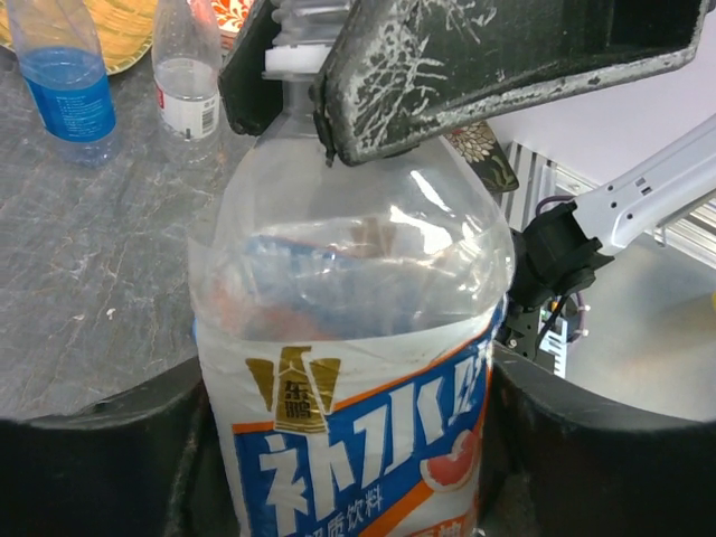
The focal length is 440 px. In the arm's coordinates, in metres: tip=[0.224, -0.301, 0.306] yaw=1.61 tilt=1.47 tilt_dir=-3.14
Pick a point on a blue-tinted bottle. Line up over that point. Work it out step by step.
Blue-tinted bottle: at (56, 41)
Going straight down, the gripper lands at: (359, 324)
Gap right in the picture ≈ -0.222 m
Gap up in the picture ≈ 0.286 m
Picture right, in the arm's axes = (cos(yaw), sin(yaw)) = (cos(1.61), sin(1.61)) = (-0.039, 0.999)
Picture up, in the arm's axes = (-sin(yaw), cos(yaw)) = (-0.999, -0.039)
Move = gap right × picture right + gap up × picture up = -0.222 × (-0.039, 0.999) + 0.286 × (-0.999, -0.039) = (-0.277, -0.233) m
Goal = tip + move = (0.224, -0.301) + (-0.277, -0.233) = (-0.053, -0.534) m
Distance to move = √((-0.277)² + (-0.233)²) = 0.362 m
Lined up before moving (within 0.02 m)? 0.362 ≥ 0.02, so no
